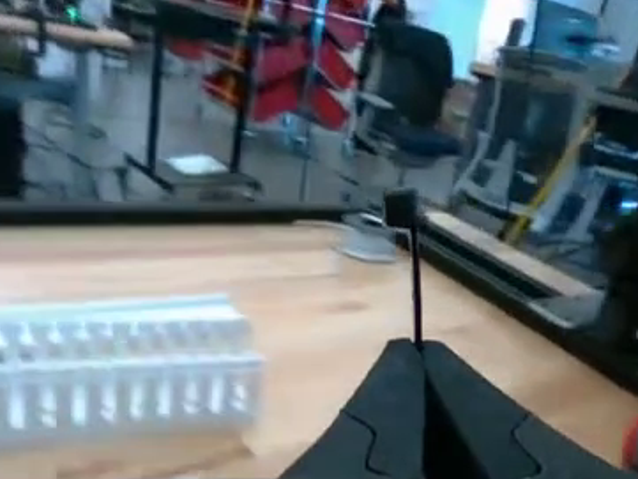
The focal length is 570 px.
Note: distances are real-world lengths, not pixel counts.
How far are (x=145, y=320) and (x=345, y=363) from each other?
0.509 feet

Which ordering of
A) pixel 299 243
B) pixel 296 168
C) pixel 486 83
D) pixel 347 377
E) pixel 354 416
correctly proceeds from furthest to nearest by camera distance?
pixel 296 168
pixel 486 83
pixel 299 243
pixel 347 377
pixel 354 416

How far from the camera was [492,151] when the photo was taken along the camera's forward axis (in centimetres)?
257.9

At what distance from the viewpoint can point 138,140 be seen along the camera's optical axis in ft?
11.272

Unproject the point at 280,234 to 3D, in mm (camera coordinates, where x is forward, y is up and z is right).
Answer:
(679, 5, -44)

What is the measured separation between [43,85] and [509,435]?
3.054m

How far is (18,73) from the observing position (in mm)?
2694

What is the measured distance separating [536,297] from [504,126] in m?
2.124

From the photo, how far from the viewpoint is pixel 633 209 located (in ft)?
1.501

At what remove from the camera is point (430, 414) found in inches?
3.17

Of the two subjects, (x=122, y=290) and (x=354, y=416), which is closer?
(x=354, y=416)

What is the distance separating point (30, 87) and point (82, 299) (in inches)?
102.71

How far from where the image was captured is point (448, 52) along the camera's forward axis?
11.249 ft

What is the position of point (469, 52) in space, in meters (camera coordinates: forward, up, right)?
(3.554, 1.166, 0.942)

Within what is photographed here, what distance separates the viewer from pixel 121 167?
132.95 inches

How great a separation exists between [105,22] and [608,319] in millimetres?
2867

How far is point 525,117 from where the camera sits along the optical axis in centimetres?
246.4

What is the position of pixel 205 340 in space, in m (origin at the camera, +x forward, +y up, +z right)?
(0.366, -0.064, -0.071)

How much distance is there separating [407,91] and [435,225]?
2827 millimetres

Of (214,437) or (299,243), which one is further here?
(299,243)

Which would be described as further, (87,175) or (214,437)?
(87,175)

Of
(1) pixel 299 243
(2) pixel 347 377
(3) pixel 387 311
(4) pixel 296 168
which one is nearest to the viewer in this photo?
(2) pixel 347 377

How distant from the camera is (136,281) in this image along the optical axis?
50.5 centimetres
